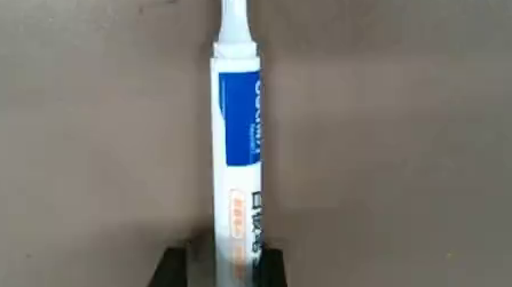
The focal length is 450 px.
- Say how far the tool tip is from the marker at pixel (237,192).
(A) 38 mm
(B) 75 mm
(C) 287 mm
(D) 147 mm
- A
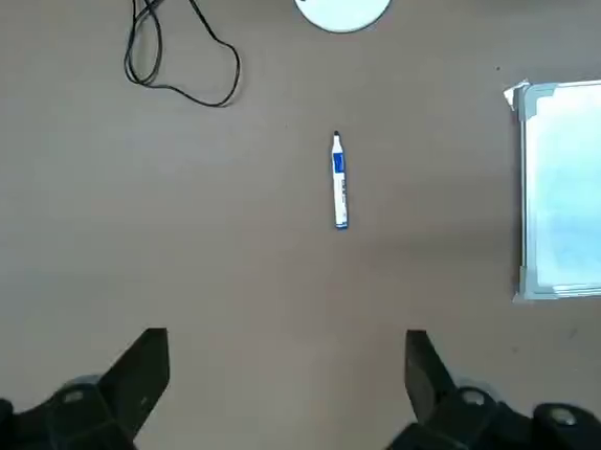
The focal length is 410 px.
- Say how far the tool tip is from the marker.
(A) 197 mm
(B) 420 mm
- B
